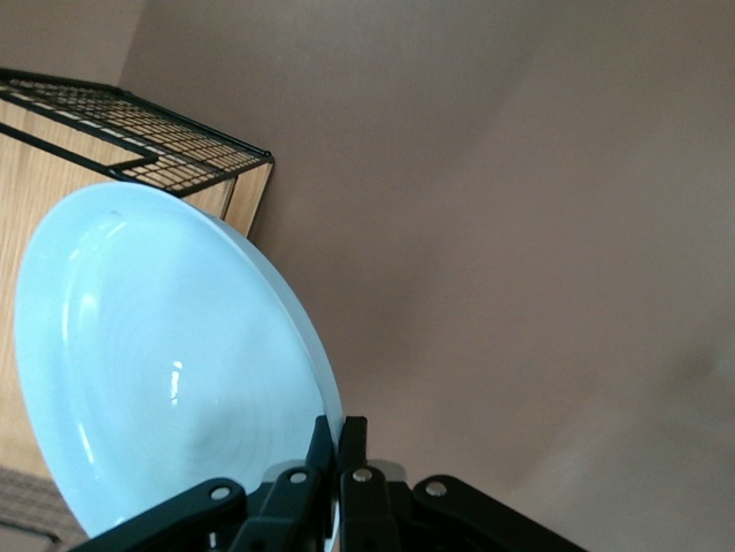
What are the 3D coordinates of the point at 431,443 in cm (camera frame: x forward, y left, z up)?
(55.8, -7.7, -20.8)

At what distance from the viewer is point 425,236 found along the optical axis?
467mm

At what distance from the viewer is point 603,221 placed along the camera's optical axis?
1.524 ft

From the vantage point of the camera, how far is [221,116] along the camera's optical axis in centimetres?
42.1

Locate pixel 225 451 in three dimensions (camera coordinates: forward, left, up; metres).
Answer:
(0.194, 0.064, -0.076)

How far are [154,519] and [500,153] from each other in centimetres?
42.2

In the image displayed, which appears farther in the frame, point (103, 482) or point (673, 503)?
point (673, 503)

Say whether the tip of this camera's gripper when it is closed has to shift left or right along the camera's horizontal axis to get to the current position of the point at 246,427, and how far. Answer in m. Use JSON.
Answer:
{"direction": "left", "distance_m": 0.041}

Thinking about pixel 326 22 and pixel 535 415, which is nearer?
pixel 326 22

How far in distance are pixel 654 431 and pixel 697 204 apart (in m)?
0.290

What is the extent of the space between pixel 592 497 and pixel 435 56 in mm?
583

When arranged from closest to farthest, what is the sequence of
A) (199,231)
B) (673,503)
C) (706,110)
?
(199,231) < (706,110) < (673,503)

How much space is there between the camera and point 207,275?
0.173 meters

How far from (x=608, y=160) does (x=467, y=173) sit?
14.2 cm

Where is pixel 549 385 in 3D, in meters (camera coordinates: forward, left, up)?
(0.533, -0.216, -0.130)

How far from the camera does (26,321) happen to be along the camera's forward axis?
0.204 m

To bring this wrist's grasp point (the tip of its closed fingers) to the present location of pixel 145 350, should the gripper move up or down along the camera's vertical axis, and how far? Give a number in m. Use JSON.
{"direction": "up", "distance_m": 0.027}

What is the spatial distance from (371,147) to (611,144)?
9.39 inches

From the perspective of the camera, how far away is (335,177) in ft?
1.456

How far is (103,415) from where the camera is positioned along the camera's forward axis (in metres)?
0.219

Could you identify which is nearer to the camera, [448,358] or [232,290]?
[232,290]

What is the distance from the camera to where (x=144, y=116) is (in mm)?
371

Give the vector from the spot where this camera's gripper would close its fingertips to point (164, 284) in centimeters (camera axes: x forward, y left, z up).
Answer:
(2.2, 7.5, 5.7)

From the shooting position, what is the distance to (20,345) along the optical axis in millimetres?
206

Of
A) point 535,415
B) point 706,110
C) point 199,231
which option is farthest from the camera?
point 535,415

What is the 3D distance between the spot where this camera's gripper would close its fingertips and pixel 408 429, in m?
0.411

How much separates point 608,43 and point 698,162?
15.6 centimetres
